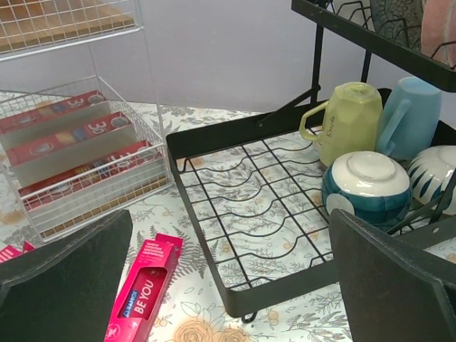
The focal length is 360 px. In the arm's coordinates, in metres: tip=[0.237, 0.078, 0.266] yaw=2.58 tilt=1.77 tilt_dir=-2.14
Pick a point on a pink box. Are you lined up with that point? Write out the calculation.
Pink box: at (141, 299)
Where the gripper would land if lowered vertically: below the picture
Gap right in the picture: about -0.107 m
Gap up in the picture: about 0.105 m
Picture right, in the arm's axes = (cos(yaw), sin(yaw)) = (cos(2.58), sin(2.58)) = (-0.846, 0.533)
Picture up, in the arm's axes = (-sin(yaw), cos(yaw)) = (-0.533, -0.846)
Move = gap right * picture right + gap up * picture up = -0.107 * (-0.846, 0.533) + 0.105 * (-0.533, -0.846) = (0.035, -0.146) m
New position = tip + move = (0.237, 0.078) + (0.035, -0.146) = (0.272, -0.068) m
Distance to move = sqrt(0.035^2 + (-0.146)^2) = 0.150 m
Lined up (within 0.02 m)? 0.150 >= 0.02, so no
